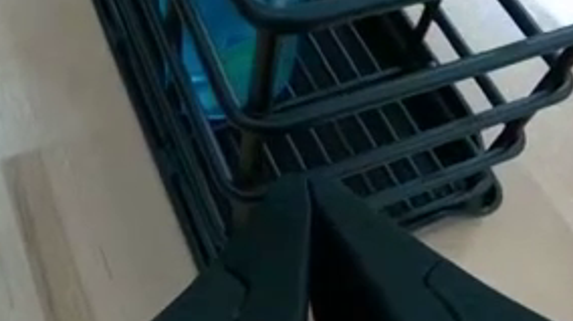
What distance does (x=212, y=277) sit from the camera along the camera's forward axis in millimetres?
73

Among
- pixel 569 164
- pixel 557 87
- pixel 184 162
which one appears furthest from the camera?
pixel 569 164

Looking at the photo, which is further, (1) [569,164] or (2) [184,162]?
(1) [569,164]

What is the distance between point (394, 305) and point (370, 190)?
108 mm

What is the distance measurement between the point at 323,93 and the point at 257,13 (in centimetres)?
10.4

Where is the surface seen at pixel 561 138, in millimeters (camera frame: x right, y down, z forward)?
(79, -7, 194)

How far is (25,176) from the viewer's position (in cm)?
16.9

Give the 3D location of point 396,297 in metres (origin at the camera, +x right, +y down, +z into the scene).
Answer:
(0.011, 0.014, 0.068)

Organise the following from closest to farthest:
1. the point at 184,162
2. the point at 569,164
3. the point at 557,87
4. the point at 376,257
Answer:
the point at 376,257, the point at 557,87, the point at 184,162, the point at 569,164

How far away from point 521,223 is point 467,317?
0.12 metres

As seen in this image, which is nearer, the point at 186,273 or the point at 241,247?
the point at 241,247

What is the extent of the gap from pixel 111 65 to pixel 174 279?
6.6 cm

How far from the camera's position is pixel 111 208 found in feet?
0.55

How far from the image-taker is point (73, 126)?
0.18 m

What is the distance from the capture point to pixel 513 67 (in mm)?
206

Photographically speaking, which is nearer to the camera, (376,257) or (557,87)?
(376,257)

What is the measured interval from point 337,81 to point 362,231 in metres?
0.11

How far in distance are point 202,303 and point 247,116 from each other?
0.139ft

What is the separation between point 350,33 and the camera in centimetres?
19.9

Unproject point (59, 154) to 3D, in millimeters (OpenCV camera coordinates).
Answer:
(-60, -2, 173)

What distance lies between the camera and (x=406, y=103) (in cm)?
19.0

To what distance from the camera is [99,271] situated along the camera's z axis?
0.525 ft

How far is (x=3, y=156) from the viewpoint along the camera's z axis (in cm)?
17.0
